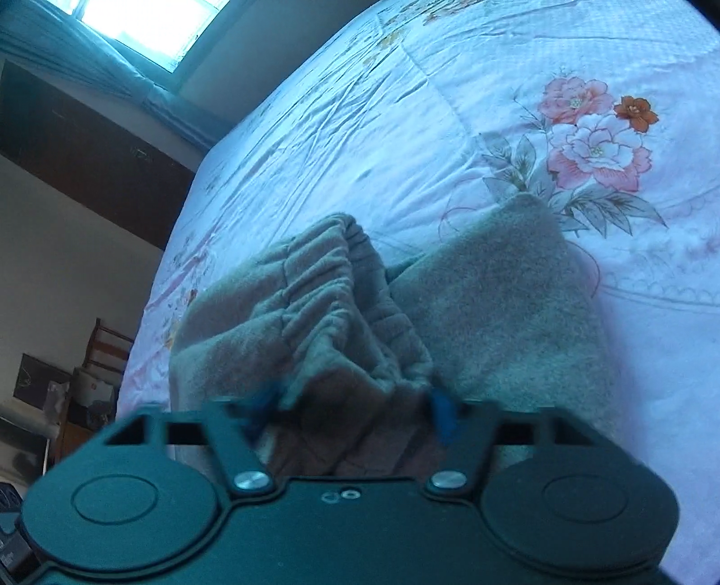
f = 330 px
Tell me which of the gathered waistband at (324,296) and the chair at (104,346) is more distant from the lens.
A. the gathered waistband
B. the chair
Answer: B
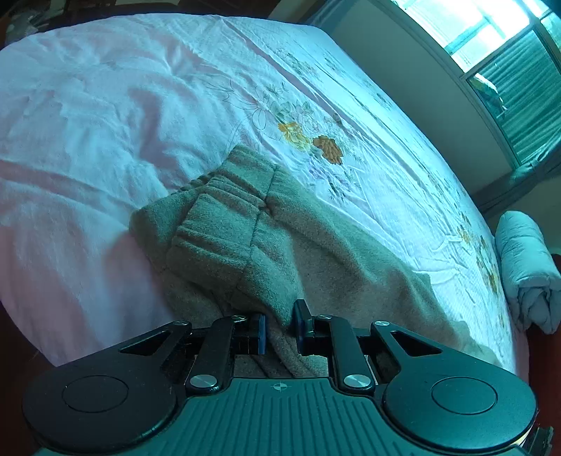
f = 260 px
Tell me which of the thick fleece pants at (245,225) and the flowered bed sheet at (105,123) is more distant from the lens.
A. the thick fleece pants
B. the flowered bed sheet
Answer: B
